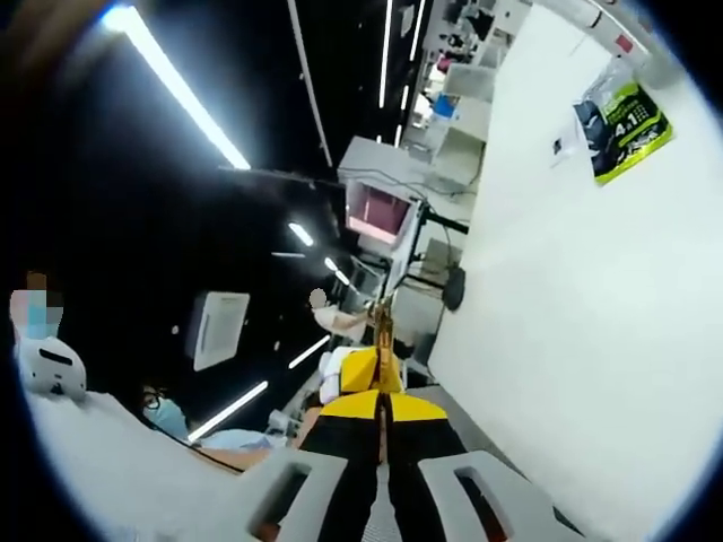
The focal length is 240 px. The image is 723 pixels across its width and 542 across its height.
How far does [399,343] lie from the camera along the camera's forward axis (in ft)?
7.954

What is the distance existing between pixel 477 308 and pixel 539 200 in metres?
0.200

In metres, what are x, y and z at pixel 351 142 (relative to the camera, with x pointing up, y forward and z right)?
(2.849, 4.243, -0.507)

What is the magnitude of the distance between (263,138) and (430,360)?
3.008 m

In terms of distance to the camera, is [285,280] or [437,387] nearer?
[437,387]

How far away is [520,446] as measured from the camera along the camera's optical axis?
14.7 centimetres

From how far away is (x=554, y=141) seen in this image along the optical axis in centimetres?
22.5

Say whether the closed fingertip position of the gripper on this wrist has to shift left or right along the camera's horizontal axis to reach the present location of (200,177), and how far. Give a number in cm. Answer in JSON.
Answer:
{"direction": "left", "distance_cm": 160.1}

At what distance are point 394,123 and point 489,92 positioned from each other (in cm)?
439.9

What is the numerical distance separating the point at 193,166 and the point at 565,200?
235.8cm

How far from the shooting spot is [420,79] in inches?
153.14

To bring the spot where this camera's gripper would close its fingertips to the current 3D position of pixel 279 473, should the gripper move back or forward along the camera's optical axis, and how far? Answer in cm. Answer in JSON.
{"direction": "back", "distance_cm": 8.4}

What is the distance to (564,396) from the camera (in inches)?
5.08

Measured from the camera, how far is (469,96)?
1.414 metres

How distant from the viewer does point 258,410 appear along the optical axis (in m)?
3.909

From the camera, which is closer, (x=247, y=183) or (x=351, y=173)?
(x=247, y=183)

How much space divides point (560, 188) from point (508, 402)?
253 millimetres

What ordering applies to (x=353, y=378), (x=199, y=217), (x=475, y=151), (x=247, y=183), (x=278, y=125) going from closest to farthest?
(x=353, y=378) → (x=247, y=183) → (x=199, y=217) → (x=278, y=125) → (x=475, y=151)

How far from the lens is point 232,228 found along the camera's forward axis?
7.536 feet

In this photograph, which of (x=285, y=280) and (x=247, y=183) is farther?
(x=285, y=280)

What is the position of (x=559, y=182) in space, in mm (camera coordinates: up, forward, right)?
(124, 211, 225)

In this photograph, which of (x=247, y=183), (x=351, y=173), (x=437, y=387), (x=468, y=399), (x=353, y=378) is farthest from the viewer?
(x=351, y=173)

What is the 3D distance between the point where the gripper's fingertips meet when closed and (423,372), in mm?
1388

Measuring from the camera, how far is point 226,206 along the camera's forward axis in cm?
206.6

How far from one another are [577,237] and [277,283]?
4.030m

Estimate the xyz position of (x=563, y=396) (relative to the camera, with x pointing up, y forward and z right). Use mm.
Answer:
(-90, 130, 147)

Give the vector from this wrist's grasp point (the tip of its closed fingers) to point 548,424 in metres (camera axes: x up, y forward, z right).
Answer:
(-0.059, 0.003, 0.127)
